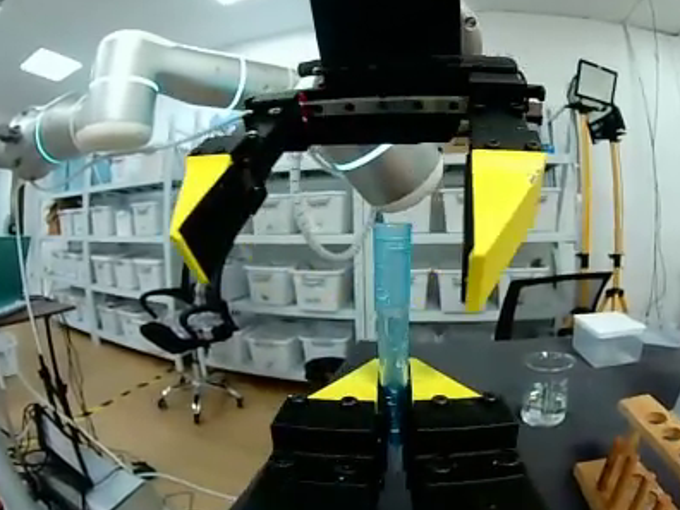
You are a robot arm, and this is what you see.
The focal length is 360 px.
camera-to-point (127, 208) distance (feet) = 8
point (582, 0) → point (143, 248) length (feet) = 13
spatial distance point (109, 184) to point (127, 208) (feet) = 1
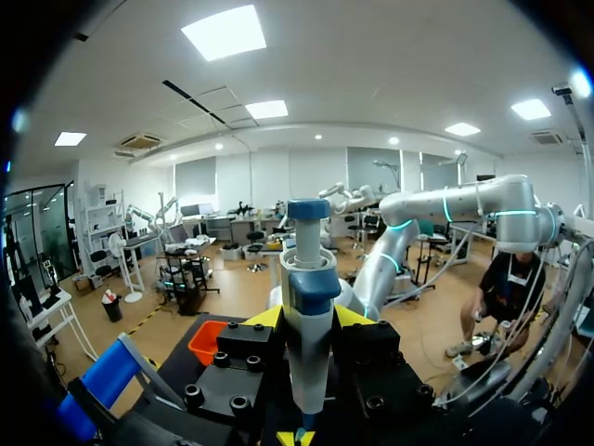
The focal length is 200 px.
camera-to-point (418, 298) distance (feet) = 7
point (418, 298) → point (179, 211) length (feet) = 13
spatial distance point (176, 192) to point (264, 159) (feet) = 10
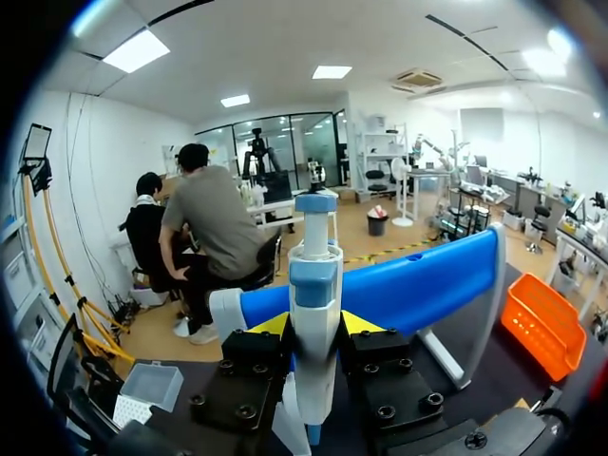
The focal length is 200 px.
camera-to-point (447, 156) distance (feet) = 7
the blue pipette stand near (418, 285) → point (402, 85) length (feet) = 16
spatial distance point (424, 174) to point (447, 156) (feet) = 2
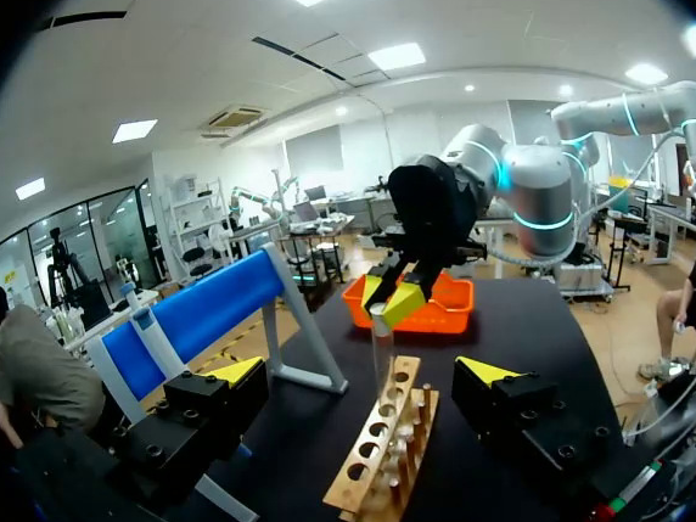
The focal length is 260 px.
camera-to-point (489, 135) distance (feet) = 1
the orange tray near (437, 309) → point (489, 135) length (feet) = 1
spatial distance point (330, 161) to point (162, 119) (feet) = 13
